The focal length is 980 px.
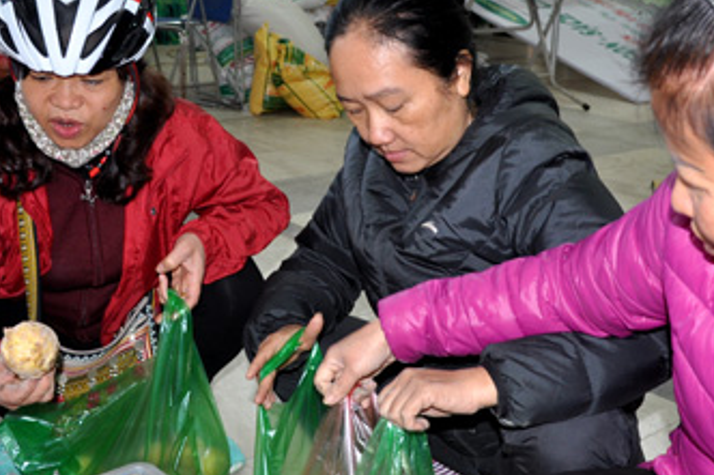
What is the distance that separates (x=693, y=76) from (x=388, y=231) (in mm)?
951

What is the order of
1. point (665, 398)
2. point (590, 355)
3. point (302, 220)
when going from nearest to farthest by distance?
point (590, 355) < point (665, 398) < point (302, 220)

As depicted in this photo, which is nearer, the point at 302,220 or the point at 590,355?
the point at 590,355

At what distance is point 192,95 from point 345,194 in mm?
5299

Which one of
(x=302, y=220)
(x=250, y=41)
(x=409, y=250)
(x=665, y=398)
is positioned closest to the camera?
(x=409, y=250)

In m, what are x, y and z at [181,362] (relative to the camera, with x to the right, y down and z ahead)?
(-0.29, 0.21, 1.66)

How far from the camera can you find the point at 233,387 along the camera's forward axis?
105 inches

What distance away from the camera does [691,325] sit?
118 centimetres

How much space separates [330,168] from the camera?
506cm

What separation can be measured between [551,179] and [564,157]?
46 mm

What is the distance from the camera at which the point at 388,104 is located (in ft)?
5.20

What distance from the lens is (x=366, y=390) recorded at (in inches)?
62.5

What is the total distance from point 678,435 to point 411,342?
0.43m

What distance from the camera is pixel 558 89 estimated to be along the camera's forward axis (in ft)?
23.8

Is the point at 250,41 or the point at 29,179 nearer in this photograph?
the point at 29,179

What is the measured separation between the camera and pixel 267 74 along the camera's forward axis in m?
6.28

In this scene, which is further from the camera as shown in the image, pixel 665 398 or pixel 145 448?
pixel 665 398

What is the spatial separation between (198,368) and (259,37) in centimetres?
478

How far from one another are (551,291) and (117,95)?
3.03ft

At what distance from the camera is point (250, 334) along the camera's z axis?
1875 millimetres

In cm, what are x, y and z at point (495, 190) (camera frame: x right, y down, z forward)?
(24, -8, 168)

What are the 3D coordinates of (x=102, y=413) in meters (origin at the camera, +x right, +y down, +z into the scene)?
(-0.44, 0.31, 1.73)

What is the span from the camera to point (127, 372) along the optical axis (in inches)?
69.4
